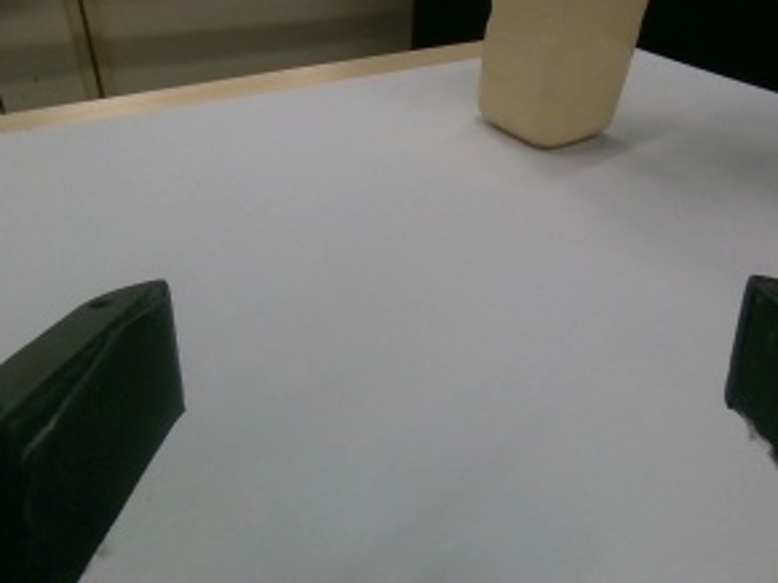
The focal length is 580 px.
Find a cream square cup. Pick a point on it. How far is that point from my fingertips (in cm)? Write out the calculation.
Where the fingertips would meet: at (445, 301), depth ~ 11.4 cm
Cream square cup: at (562, 28), depth ~ 35.7 cm
Ahead = object depth - fingertip depth = 35.7 - 11.4 = 24.3 cm
Right of the fingertips ~ 9.3 cm
Down from the fingertips ~ -15.3 cm
Distance = sqrt(ahead**2 + right**2 + down**2) = sqrt(24.3**2 + 9.3**2 + (-15.3)**2) = 30.2 cm
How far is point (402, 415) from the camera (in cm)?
21.1
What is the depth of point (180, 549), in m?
0.166
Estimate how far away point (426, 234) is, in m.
0.311
